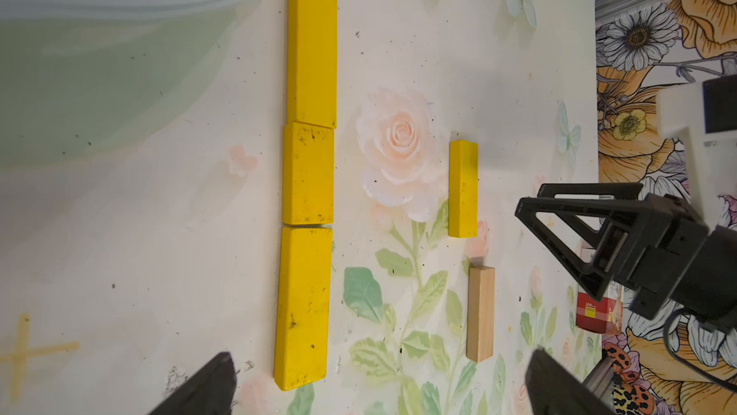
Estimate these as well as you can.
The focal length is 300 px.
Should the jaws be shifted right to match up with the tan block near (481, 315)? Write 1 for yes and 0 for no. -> 1
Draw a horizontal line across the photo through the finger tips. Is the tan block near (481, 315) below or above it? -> above
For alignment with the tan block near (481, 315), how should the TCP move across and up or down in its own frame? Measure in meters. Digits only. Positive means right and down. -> (0.10, 0.15)
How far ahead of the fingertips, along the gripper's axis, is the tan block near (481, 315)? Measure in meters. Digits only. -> 0.16
